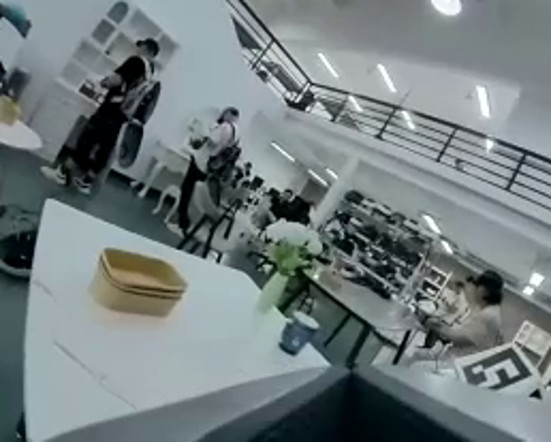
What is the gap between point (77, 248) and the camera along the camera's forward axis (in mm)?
675

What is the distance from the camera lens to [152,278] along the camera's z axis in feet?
2.32

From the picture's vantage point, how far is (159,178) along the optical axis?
4285 mm

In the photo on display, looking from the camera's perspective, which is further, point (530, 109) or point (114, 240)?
point (530, 109)

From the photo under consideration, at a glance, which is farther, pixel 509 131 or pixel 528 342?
pixel 528 342

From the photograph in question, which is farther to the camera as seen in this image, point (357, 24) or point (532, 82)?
point (357, 24)

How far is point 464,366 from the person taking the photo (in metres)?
0.26

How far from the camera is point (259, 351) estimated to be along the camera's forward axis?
0.72m

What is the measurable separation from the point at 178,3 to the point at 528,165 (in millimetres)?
5264

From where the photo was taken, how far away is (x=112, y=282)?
558 millimetres

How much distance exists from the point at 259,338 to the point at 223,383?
25.4 cm

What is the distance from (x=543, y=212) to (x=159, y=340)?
4.58m

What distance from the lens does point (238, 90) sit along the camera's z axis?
4.80 meters

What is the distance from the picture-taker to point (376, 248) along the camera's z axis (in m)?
4.92

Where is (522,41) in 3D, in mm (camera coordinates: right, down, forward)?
(3793, -2916, 3721)

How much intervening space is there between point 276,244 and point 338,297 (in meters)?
1.08

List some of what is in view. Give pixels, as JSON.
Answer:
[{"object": "containers", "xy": [142, 280]}]

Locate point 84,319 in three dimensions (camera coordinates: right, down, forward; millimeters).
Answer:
(-308, 155, 492)
